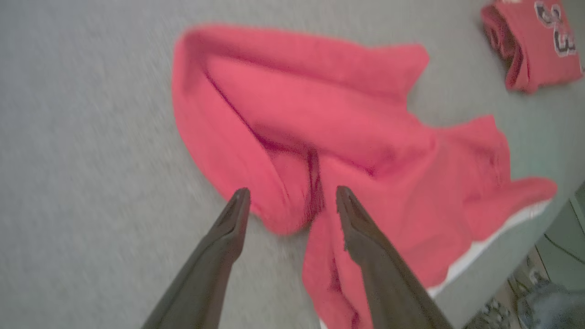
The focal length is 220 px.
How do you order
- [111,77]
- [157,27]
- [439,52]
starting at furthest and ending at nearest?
[439,52]
[157,27]
[111,77]

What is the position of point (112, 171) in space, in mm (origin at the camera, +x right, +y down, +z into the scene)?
(-121, -2, 147)

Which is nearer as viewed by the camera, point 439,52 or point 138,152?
point 138,152

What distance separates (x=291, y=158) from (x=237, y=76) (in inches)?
2.90

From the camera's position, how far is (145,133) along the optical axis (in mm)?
157

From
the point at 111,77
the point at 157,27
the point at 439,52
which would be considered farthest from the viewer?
the point at 439,52

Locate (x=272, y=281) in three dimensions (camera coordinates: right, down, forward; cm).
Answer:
(-1.4, 7.8, 16.1)

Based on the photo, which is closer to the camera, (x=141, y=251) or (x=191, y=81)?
(x=141, y=251)

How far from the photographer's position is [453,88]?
0.253 meters

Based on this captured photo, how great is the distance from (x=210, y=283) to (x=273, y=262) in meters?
0.107

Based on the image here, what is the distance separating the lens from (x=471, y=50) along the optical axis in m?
0.283

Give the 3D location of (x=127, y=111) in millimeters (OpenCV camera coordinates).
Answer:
(-119, -45, 158)

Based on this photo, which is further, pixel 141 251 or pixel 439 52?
pixel 439 52

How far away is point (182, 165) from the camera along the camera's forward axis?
0.522ft

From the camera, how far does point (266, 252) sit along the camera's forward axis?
0.163 metres

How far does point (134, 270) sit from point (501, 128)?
40.1 centimetres

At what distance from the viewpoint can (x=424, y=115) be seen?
229mm

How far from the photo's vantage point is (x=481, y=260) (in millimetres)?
230

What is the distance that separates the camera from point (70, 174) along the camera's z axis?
140 millimetres

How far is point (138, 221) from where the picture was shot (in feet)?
0.474

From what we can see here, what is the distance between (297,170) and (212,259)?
0.116m

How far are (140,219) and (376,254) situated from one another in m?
0.148

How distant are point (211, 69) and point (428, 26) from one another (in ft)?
0.892
